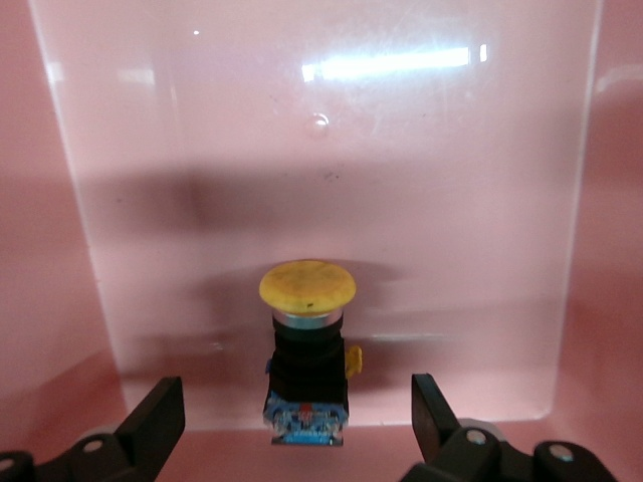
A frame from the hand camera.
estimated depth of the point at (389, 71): 15.4 centimetres.
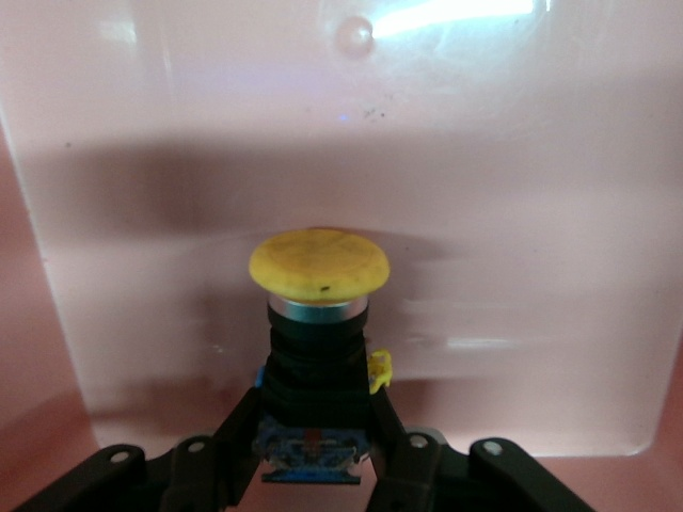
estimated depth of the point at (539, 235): 13.2 centimetres.
